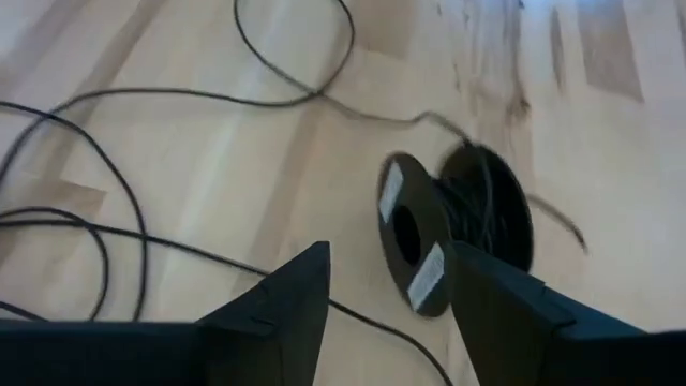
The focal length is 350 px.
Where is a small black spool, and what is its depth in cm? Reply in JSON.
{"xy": [432, 207], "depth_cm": 13.1}
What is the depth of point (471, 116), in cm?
22.0
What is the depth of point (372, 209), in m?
0.18
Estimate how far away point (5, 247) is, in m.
0.15
